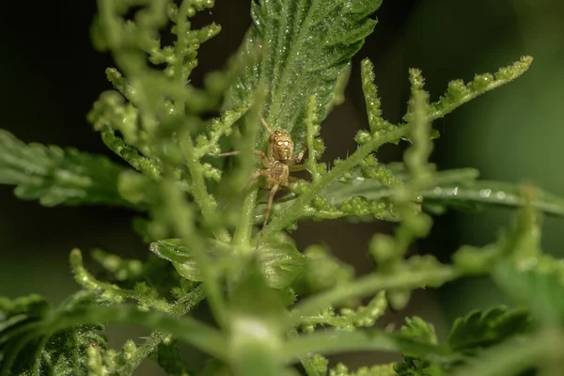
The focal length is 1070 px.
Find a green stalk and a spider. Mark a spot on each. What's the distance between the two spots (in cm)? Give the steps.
Green stalk: pixel (372, 289), depth ≈ 7.7 cm
Spider: pixel (275, 164), depth ≈ 11.1 cm
Gap across the image ≈ 1.2 cm
Depth gap = 11.1 - 7.7 = 3.4 cm
Total distance = √(gap across the image² + depth gap²) = √(1.2² + 3.4²) = 3.6 cm
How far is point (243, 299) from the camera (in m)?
0.08
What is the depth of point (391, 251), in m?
0.08
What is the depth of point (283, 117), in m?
0.11
